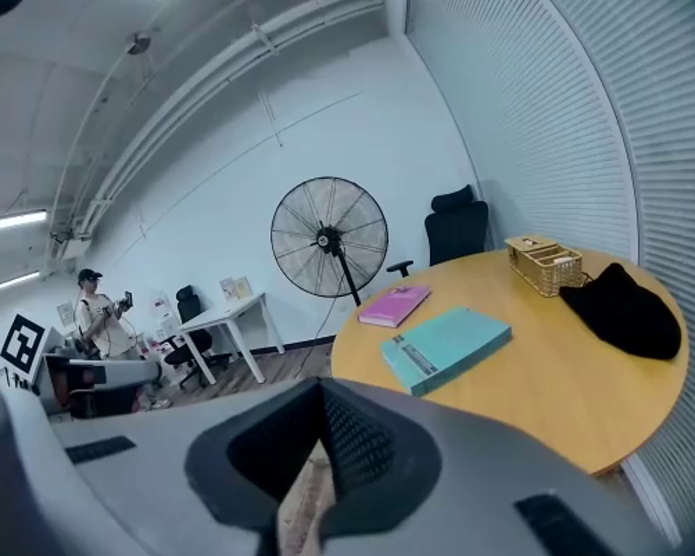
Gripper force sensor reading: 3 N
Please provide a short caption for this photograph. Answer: Gripper view of an office room
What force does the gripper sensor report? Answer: The gripper sensor reports a force of 3 N.
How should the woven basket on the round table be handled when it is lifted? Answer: It should be gripped gently and kept level so that the weave is not crushed and any contents do not spill.
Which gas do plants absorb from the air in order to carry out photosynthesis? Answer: Plants absorb carbon dioxide from the air for photosynthesis.
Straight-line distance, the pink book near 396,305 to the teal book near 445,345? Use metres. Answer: 0.29
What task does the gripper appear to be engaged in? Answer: Possibly approaching items on a table
